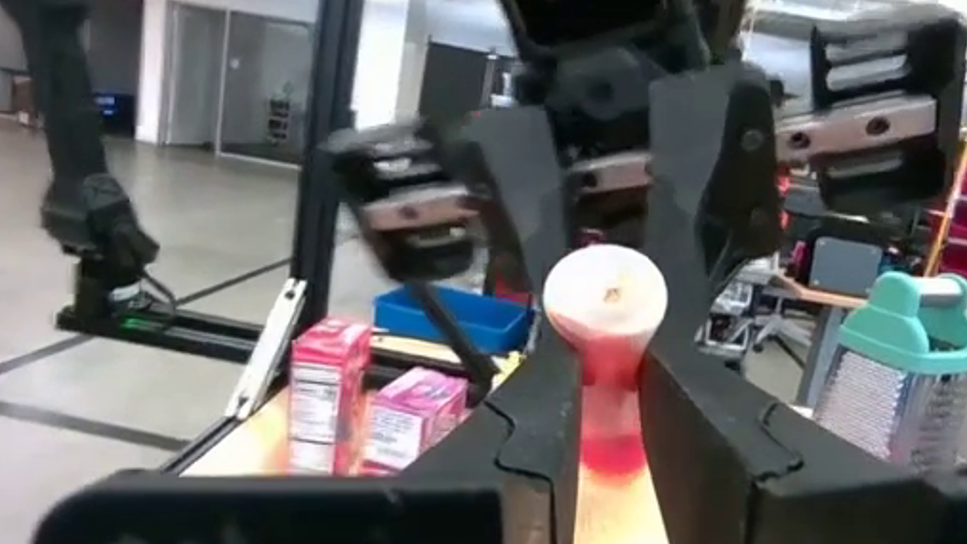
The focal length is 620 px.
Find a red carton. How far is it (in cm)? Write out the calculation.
Location: (416, 411)
Edge pixels: (364, 451), (456, 378)
Span in pixels = sqrt((456 - 364)^2 + (451 - 378)^2) = 117 px
Physical span: about 8.0 cm
Depth = focal length * physical span / span in pixels = 620 * 8.0 / 117 = 42.4 cm
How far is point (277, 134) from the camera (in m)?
5.404
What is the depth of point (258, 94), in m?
5.307
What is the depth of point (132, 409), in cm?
207.6
